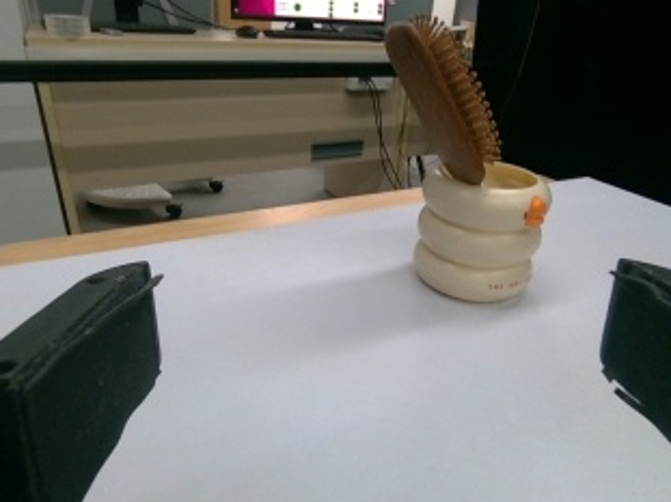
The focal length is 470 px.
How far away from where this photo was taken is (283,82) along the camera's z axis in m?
1.515

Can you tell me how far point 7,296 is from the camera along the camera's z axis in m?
0.364

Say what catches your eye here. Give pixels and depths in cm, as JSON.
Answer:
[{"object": "cup", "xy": [480, 235], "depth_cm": 36.6}, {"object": "brush", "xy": [443, 93], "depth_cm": 31.3}]

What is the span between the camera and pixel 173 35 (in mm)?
1435

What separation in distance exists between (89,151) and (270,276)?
118.4cm

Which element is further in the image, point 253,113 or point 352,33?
point 352,33

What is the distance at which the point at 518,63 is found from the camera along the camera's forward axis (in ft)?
4.777

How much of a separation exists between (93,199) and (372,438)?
6.456ft

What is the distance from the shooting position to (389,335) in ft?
1.149

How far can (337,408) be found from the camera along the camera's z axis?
11.09 inches

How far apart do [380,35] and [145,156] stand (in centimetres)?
97.8

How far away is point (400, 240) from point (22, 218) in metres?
1.250

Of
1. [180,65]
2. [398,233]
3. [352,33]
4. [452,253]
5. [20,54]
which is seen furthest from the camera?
[352,33]

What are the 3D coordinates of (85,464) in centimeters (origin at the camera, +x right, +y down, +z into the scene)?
(-3.7, 3.1, 6.7)

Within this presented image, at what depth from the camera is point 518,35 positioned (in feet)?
4.730

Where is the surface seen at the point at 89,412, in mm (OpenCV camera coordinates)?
(-36, 24, 68)

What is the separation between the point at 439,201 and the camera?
37.3cm

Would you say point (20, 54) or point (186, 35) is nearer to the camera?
point (20, 54)
